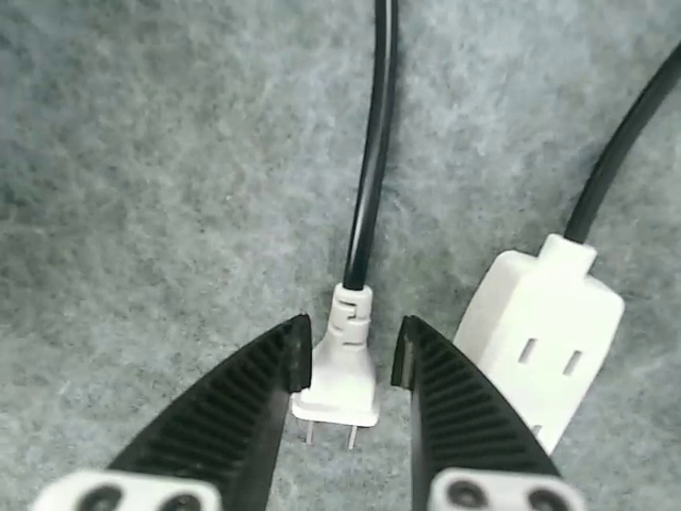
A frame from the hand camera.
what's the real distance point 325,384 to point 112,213 Best guess: 6.7 centimeters.
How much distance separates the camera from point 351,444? Depth: 14.4 centimeters.
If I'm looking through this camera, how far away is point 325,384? Roughly 12.0 centimeters from the viewpoint.
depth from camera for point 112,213 About 11.8 centimeters from the camera.
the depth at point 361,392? 12.0 centimeters from the camera.
